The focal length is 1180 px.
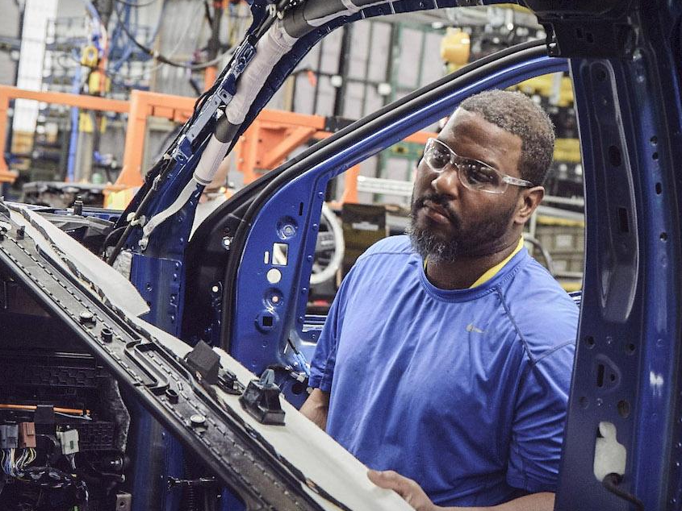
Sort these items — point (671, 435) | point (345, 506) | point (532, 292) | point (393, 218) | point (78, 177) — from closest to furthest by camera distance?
1. point (345, 506)
2. point (671, 435)
3. point (532, 292)
4. point (393, 218)
5. point (78, 177)

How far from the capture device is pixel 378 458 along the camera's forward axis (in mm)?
2973

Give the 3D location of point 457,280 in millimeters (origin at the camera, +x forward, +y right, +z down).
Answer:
(3101, 311, 64)

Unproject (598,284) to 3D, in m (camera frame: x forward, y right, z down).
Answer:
(2.68, 0.60, 0.07)

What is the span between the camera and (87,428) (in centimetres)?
300

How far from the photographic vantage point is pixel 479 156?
10.2 feet

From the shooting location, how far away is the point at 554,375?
2.85m

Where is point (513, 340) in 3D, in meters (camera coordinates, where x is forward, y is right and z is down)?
(2.91, 0.43, 0.21)

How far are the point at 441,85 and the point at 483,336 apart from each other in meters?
0.71

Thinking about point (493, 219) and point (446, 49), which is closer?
point (493, 219)

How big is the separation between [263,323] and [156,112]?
6230mm

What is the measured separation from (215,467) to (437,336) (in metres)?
1.23

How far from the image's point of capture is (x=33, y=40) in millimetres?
16855

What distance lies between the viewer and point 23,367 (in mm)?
3109

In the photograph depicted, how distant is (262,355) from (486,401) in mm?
1233

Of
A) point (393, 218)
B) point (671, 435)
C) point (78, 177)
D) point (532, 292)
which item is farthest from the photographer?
point (78, 177)

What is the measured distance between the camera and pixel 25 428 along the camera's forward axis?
2.98 metres

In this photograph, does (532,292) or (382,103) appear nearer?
(532,292)

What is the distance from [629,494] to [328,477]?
95cm

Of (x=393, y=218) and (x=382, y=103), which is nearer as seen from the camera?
(x=393, y=218)

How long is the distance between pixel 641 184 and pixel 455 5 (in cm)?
69

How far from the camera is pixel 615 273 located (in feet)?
8.71

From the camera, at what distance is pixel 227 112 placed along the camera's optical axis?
12.4 ft
